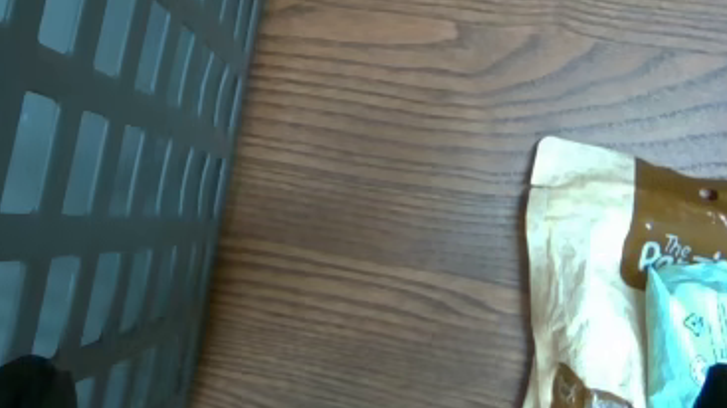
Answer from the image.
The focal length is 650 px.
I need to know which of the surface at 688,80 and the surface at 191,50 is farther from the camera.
The surface at 688,80.
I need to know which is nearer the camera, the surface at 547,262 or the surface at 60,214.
The surface at 60,214.
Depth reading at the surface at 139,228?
20.2 centimeters.
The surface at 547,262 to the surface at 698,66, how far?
11.8 centimeters.
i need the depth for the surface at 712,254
27.2 centimeters.
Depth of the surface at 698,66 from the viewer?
29.4 centimeters.
